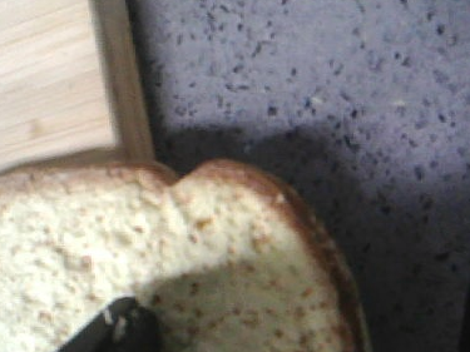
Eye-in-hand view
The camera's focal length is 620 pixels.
> What sign is the bread near [10, 261]'s horizontal offset from centre if rightward counts as positive, positive or negative?
1: negative
2: positive
1
> Measuring the gap starting at the bread near [10, 261] and ending at the gripper, which direction would the ruler point, from the camera's view, right or left?
1: left
2: right
2
